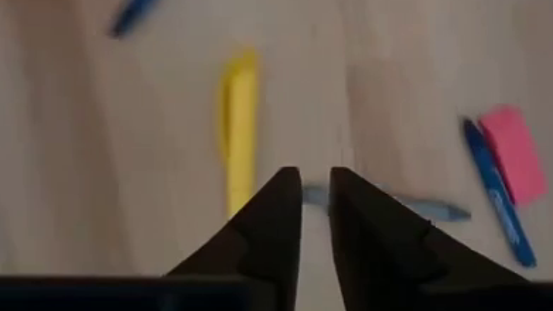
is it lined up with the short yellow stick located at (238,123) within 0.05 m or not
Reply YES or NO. YES.
